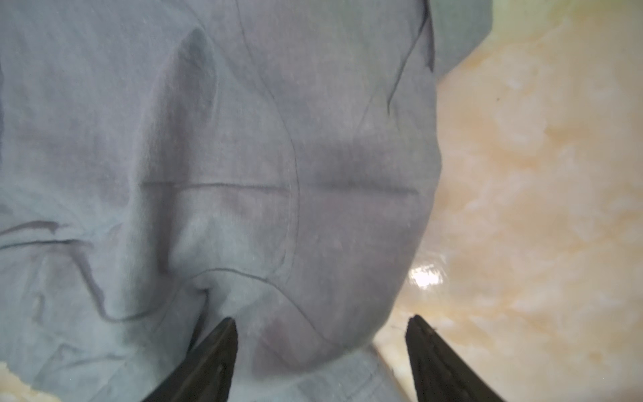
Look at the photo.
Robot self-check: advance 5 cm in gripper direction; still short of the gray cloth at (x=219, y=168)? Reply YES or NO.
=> YES
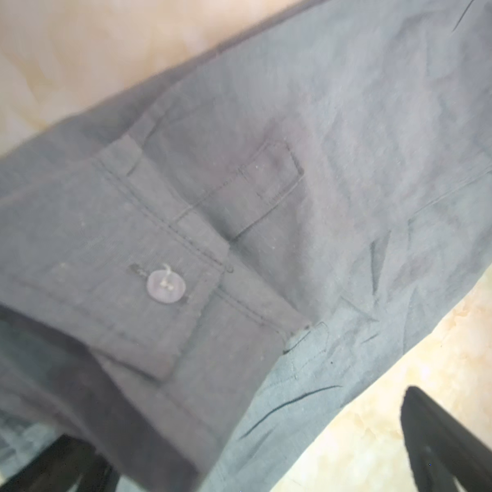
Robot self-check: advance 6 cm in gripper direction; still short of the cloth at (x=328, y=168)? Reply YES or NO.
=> YES
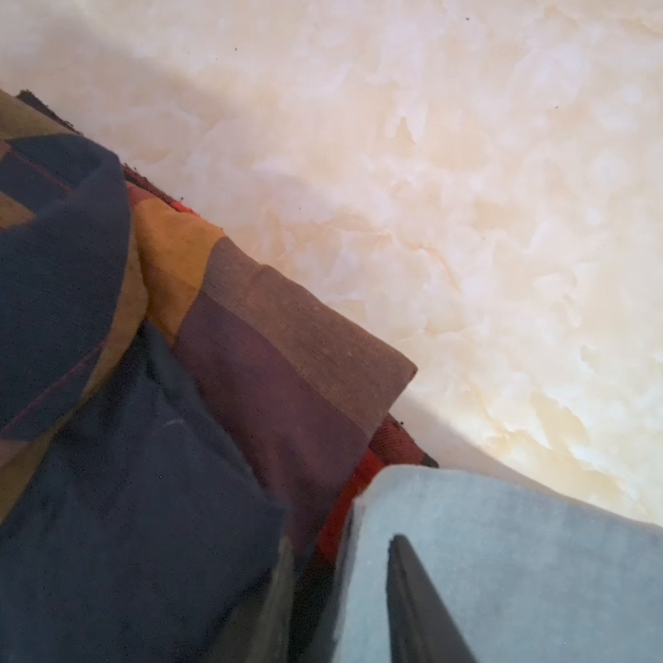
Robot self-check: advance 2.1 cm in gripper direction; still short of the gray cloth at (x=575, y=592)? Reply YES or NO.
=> YES
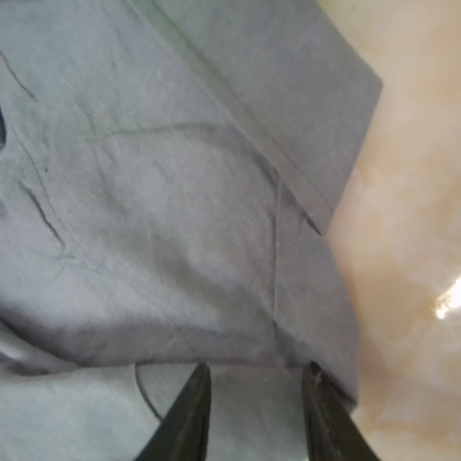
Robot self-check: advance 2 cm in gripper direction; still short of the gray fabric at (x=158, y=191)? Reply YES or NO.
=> YES
